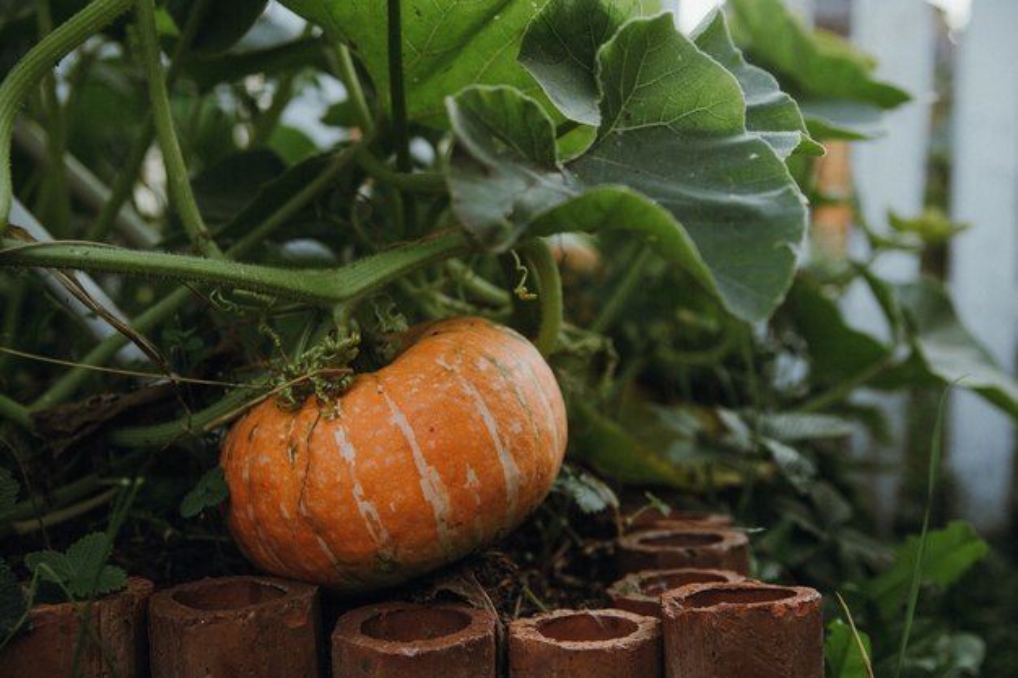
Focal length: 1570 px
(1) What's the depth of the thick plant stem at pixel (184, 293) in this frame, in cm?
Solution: 101.1
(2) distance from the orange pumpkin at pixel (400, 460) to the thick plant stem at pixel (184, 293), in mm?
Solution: 230
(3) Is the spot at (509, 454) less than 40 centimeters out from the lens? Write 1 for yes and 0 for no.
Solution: 0
